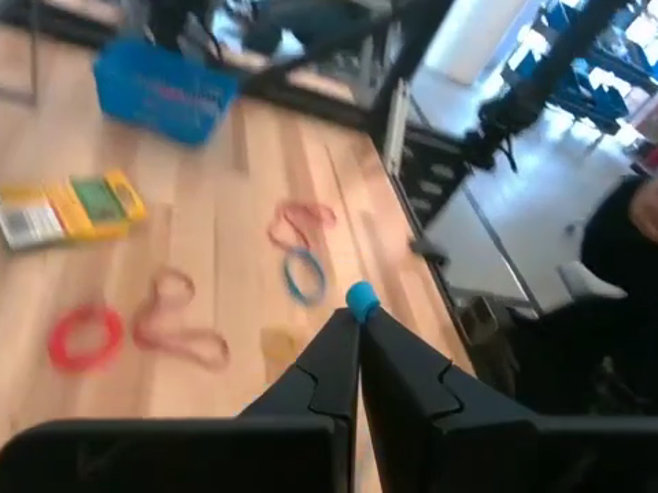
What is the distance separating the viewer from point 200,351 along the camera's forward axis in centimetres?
35.5

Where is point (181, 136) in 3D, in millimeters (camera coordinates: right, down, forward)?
(-180, -134, 538)

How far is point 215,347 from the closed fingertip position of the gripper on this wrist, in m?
0.28

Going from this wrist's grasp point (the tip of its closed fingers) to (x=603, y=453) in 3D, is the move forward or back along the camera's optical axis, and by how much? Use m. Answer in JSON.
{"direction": "back", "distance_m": 0.074}

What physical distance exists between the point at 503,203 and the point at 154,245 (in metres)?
3.01

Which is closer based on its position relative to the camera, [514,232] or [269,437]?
[269,437]

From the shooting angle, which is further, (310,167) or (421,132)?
(421,132)

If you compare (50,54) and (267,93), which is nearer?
(50,54)

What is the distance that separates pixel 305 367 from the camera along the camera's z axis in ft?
0.24

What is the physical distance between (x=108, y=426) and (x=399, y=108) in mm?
751

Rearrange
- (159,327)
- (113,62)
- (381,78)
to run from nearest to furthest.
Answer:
(159,327) < (113,62) < (381,78)

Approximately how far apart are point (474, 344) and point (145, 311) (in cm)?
33.3

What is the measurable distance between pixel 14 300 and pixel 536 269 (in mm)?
2698

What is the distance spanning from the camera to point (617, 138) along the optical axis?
505.9cm

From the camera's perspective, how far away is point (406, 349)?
3.17 inches

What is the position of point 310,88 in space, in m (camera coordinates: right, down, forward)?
(-0.033, -0.279, 0.785)

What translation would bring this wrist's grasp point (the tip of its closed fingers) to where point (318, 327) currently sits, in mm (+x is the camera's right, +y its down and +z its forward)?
(-18, 58, 315)

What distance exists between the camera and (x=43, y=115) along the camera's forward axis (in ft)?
1.57

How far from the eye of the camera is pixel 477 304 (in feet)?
1.59

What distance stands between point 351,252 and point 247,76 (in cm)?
35.9

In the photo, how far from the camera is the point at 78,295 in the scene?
34.5cm

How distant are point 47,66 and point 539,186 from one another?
3685 mm

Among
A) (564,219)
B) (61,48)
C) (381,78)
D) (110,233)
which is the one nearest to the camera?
(110,233)

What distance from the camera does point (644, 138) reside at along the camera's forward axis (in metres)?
4.91

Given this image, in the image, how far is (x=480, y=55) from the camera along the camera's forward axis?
13.517 feet

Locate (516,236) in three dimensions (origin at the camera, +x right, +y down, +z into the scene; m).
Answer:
(1.170, -0.064, 2.793)

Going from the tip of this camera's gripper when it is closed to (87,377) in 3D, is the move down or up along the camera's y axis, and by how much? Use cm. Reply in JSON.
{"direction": "down", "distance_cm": 7.1}
